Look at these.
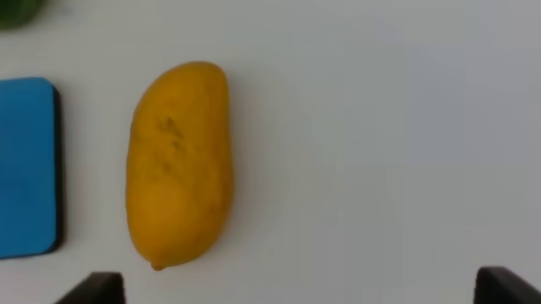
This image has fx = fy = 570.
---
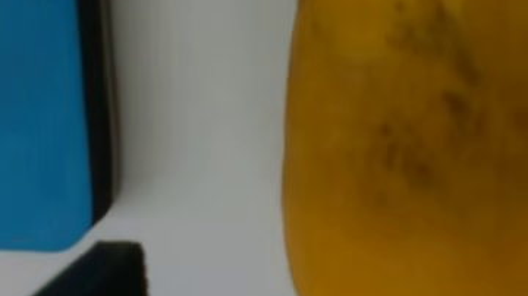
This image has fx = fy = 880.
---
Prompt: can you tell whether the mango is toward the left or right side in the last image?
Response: right

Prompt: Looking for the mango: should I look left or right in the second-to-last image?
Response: left

